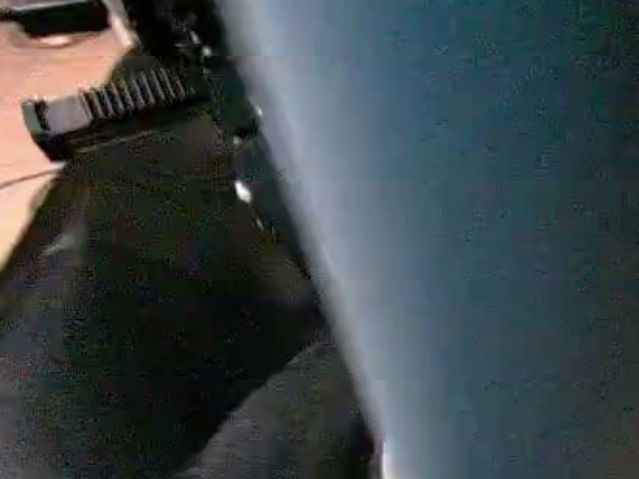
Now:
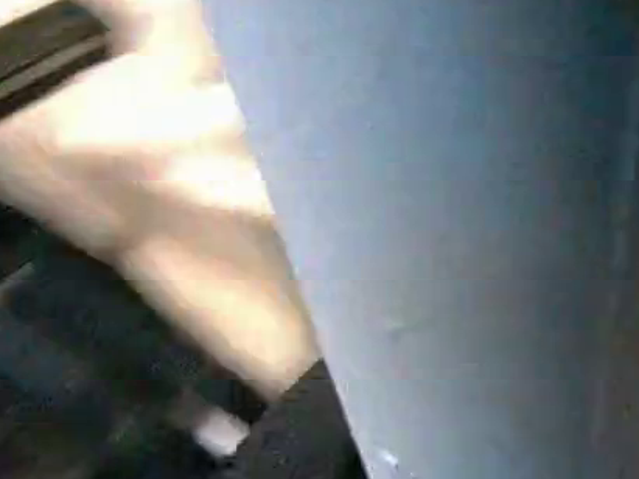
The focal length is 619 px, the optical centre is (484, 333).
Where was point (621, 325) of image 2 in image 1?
moved
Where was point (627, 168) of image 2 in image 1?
moved
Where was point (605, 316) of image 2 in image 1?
moved
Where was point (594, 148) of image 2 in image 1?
moved
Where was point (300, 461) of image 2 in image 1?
on the gripper
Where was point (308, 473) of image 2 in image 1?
on the gripper
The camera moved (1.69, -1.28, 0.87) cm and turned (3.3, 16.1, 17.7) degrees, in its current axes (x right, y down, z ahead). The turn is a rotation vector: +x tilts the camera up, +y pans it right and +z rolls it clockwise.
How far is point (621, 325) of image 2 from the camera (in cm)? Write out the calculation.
Match in image 1: it moved, so can't triangulate
Depth by eye ≈ 4.5 cm
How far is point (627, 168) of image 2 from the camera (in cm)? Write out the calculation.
Match in image 1: it moved, so can't triangulate
Depth by eye ≈ 3.7 cm
